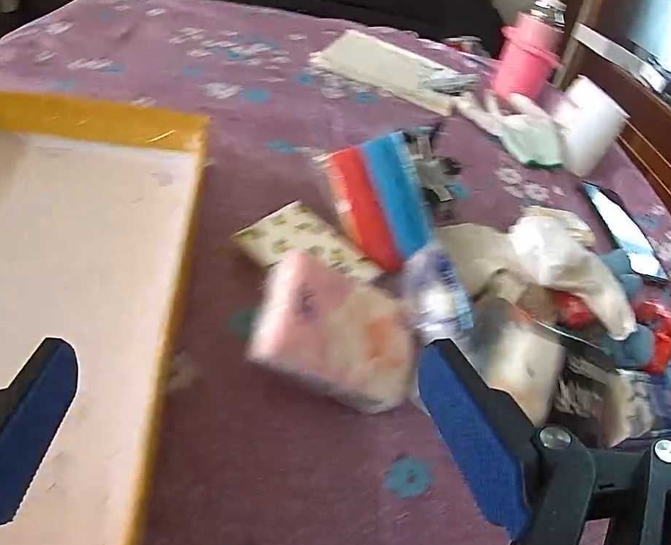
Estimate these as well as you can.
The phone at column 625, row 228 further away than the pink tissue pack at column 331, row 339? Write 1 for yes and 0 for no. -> 1
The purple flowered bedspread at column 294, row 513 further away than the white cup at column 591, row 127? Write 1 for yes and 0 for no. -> 0
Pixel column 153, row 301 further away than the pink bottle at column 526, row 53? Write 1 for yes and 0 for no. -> 0
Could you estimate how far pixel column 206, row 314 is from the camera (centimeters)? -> About 22.6 centimeters.
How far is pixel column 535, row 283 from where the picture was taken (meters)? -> About 0.282 meters.
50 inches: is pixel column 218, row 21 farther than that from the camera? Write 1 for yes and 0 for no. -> 0
